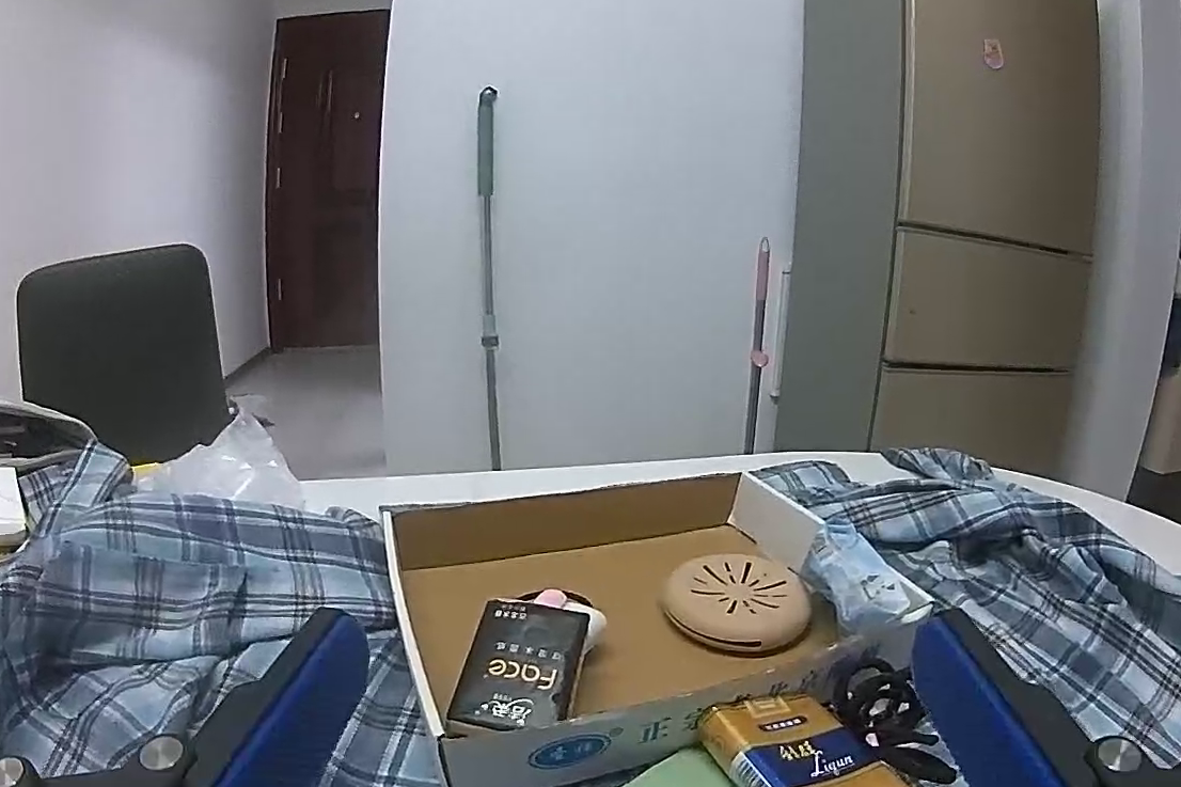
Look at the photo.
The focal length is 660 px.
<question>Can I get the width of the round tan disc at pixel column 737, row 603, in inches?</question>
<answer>That'd be about 3.2 inches.</answer>
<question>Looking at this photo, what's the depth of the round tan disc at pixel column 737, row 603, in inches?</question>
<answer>Around 13.4 inches.</answer>
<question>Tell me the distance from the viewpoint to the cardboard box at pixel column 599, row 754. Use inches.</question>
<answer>Around 8.9 inches.</answer>
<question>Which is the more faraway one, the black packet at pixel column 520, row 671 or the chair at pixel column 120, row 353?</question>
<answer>That would be the chair.</answer>
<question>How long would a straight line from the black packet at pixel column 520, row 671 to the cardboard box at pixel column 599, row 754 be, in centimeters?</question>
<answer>Close to 4.9 centimeters.</answer>
